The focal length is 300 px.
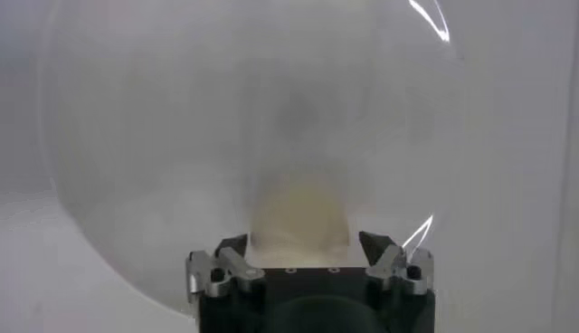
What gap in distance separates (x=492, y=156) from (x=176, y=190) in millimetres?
298

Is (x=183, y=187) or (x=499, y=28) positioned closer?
(x=183, y=187)

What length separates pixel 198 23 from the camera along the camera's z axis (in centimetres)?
20.7

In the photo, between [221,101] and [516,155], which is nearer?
[221,101]

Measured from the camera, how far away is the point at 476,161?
0.955ft

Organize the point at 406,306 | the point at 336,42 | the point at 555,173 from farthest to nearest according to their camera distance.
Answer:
the point at 555,173 > the point at 336,42 > the point at 406,306

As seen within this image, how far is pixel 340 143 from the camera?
0.248 meters

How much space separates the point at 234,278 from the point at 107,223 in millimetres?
108

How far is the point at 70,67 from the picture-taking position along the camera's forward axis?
0.593 feet

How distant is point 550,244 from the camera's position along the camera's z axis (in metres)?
0.338

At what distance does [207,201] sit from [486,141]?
0.270 meters

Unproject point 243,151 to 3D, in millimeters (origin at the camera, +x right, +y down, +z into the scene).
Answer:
(-36, -16, 227)

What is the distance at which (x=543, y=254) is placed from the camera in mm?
336

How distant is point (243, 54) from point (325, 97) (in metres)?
0.071

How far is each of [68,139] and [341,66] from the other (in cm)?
19.9

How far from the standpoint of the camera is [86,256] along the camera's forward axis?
0.681 ft

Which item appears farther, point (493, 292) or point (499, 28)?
point (493, 292)

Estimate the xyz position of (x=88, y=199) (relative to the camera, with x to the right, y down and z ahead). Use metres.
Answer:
(-0.135, 0.018, 0.196)

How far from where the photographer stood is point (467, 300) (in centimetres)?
30.8

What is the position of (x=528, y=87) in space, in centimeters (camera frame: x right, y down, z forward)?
(24.2, -8.6, 30.1)

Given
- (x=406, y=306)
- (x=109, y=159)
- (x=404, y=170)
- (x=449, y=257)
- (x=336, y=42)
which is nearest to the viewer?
(x=406, y=306)

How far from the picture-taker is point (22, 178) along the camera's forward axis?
0.193 m

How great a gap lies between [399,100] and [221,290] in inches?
8.13
